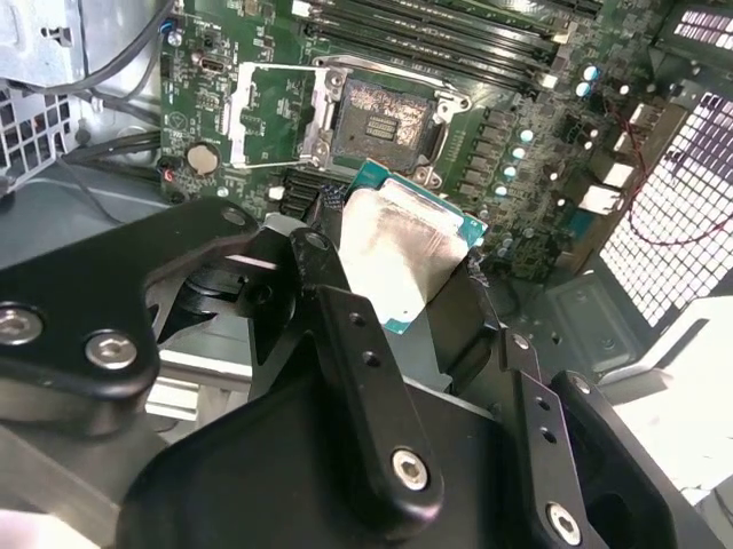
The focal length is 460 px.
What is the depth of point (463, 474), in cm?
7.4
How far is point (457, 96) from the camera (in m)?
0.285
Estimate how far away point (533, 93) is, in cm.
27.2
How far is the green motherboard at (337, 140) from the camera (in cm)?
30.7
